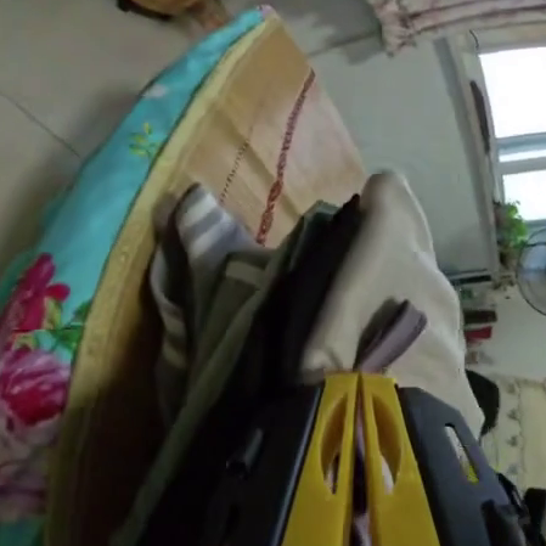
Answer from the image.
Quick one: depth of the spot at pixel x=215, y=229? [millimetres] Answer: 298 mm, roughly.
Judging by depth only, is the spot at pixel x=192, y=167 nearer to the viewer than the spot at pixel x=108, y=297? Reply YES or NO. Answer: NO.
For this image, determine the depth of the spot at pixel x=407, y=86. [millimetres] Answer: 1623 mm, roughly.
Between the spot at pixel x=180, y=95 and the spot at pixel x=296, y=139, what's closest to the camera? Answer: The spot at pixel x=180, y=95 is nearer.
